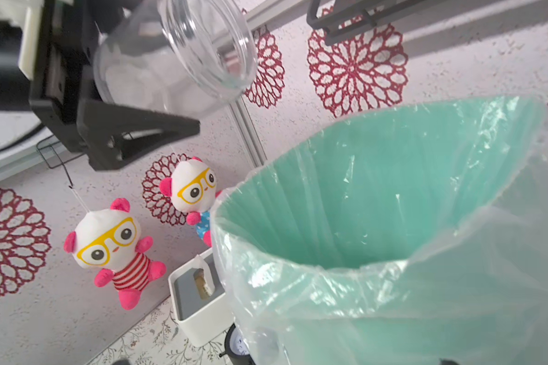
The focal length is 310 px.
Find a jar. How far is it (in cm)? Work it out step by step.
Location: (174, 63)
Endpoints: (131, 106), (236, 5)
Size in the image = sqrt((236 - 131)^2 + (106 - 5)^2) = 146 px
Real size ≈ 9.9 cm
Depth = focal length * real size / size in the image = 310 * 9.9 / 146 = 21.0 cm
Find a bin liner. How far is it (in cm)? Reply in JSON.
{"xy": [493, 266], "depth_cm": 12.4}
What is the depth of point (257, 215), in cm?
29.7
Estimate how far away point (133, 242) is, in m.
0.631
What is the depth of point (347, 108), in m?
0.608
